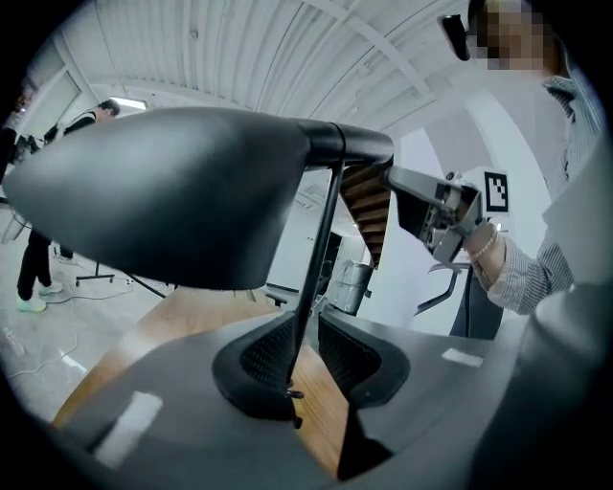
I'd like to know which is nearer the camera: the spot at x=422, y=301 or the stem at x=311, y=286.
the stem at x=311, y=286

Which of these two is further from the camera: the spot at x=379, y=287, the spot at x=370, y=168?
the spot at x=370, y=168

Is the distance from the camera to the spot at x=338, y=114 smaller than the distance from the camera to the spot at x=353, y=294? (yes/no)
yes

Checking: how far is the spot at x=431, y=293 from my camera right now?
about 946 mm

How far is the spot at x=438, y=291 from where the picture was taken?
about 903 mm

